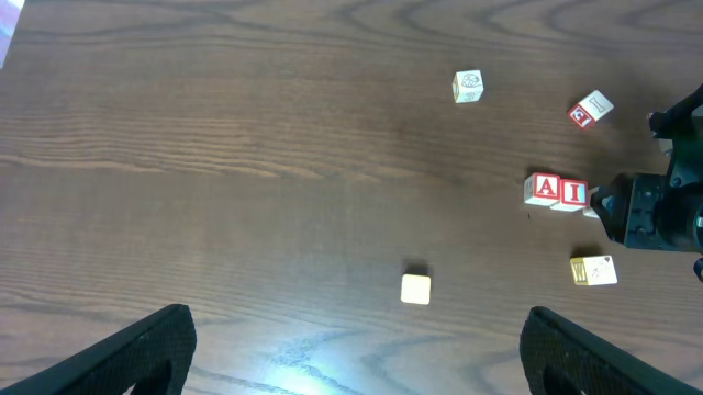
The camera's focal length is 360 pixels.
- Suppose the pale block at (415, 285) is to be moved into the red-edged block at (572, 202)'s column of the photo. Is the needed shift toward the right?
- Yes
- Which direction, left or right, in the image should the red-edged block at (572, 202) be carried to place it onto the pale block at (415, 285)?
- Left
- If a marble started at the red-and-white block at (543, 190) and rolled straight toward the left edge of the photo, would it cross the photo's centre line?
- Yes
